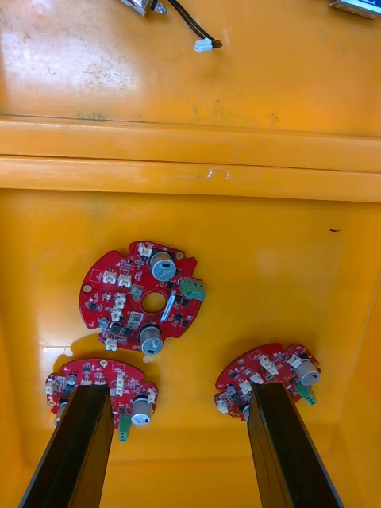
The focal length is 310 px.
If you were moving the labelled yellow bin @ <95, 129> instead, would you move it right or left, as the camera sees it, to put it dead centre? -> Right
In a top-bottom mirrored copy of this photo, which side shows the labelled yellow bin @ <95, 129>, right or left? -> Left
